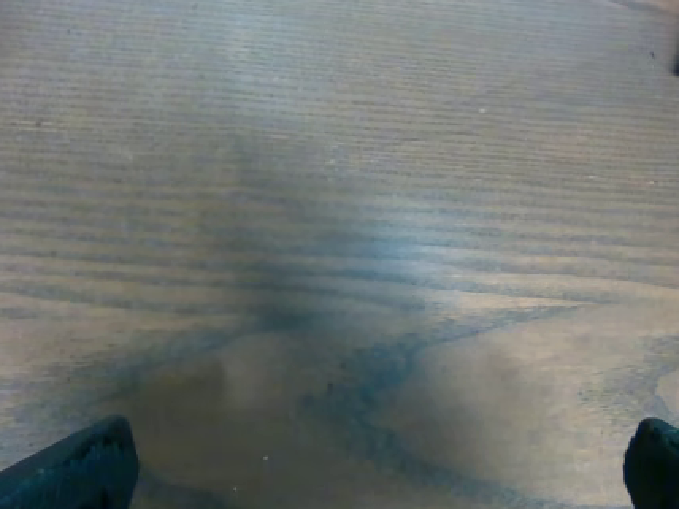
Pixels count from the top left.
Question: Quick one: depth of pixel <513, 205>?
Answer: I'd estimate 21.8 cm.

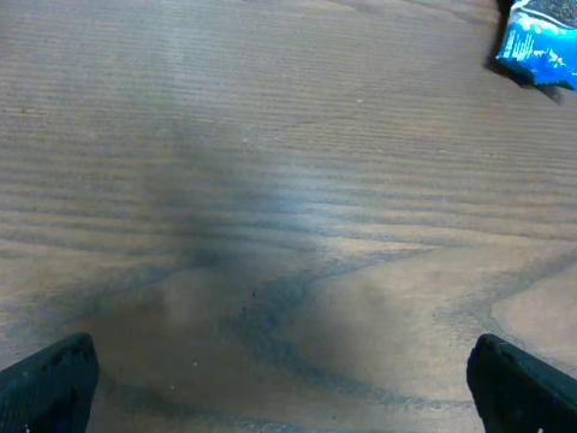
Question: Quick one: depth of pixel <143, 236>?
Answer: I'd estimate 18.3 cm.

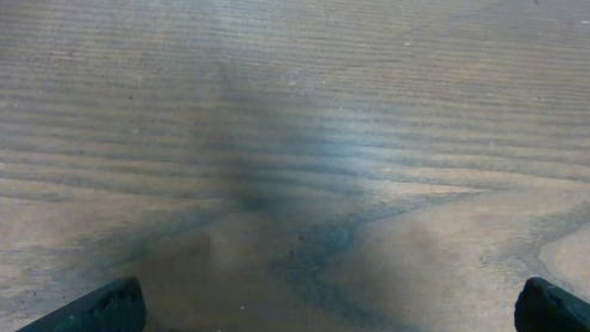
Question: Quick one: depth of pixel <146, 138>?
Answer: I'd estimate 19.6 cm.

